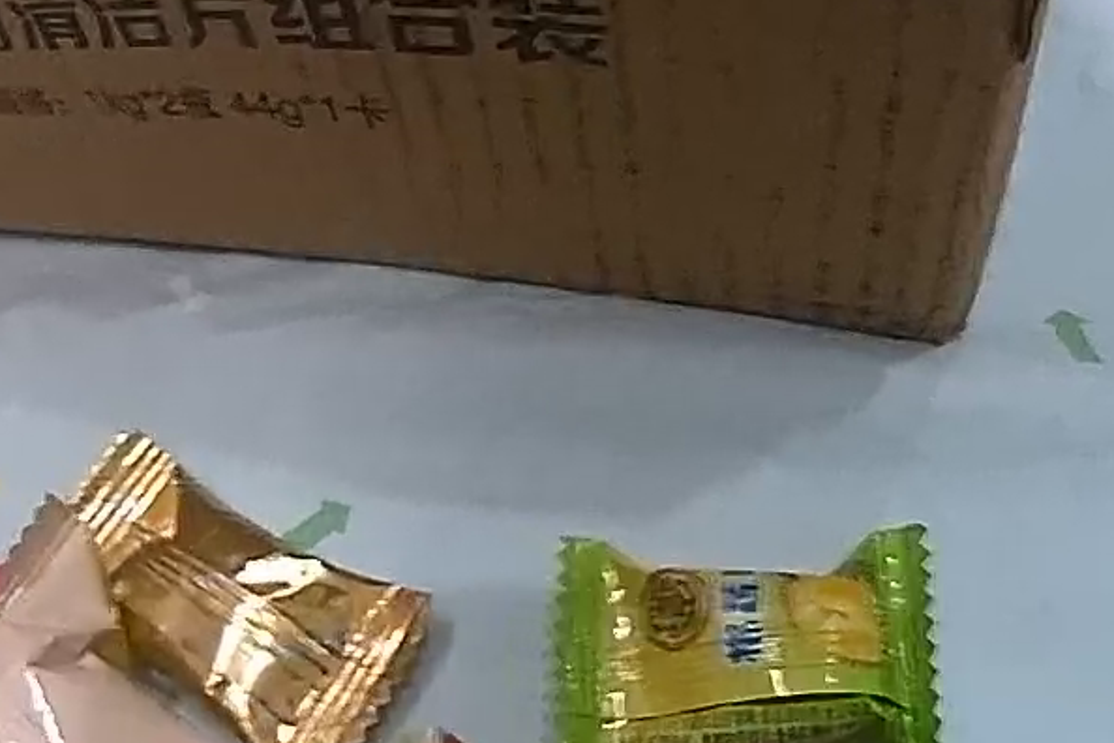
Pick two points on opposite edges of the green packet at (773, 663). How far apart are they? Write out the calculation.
True size ≈ 4.4 cm
Edge pixels: (552, 674), (934, 656)
Apparent size = √((934 − 552)² + (674 − 656)²) = 382 px
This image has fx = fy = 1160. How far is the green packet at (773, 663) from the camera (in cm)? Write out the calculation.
Depth = focal length × true size / apparent size = 1160 × 4.4 / 382 = 13.4 cm
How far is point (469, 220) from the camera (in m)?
0.158
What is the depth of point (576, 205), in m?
0.151
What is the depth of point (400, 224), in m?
0.162
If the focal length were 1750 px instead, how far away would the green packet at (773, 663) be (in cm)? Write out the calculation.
Depth = focal length × true size / apparent size = 1750 × 4.4 / 382 = 20.2 cm
